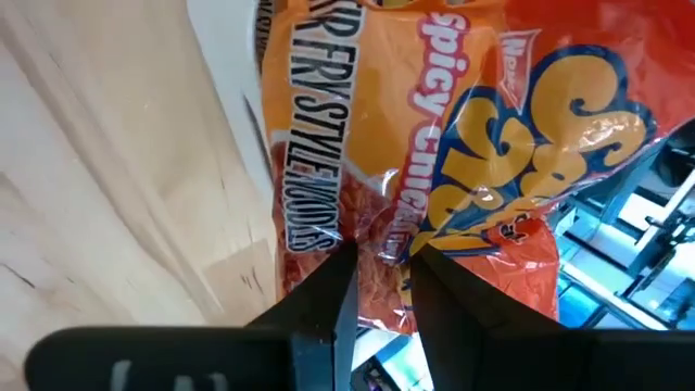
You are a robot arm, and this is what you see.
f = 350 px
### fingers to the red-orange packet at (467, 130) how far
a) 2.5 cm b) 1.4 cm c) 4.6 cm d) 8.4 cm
c)

